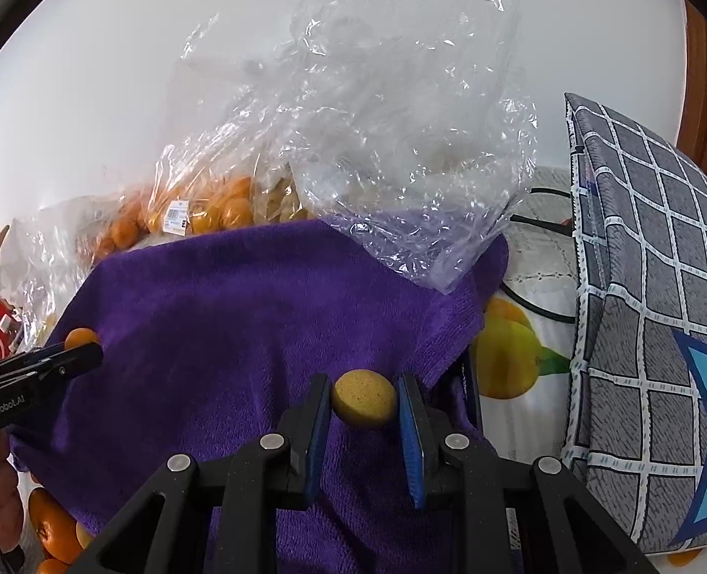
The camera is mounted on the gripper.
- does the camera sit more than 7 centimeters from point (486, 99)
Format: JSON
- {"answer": true}
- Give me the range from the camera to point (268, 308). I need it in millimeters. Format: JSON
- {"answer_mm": 189}
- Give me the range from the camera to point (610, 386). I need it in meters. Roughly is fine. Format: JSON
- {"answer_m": 0.10}
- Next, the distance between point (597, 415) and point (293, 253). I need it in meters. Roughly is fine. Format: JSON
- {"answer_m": 0.19}
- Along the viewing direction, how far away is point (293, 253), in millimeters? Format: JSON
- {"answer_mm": 203}
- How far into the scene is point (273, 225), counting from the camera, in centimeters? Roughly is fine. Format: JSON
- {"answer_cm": 20}
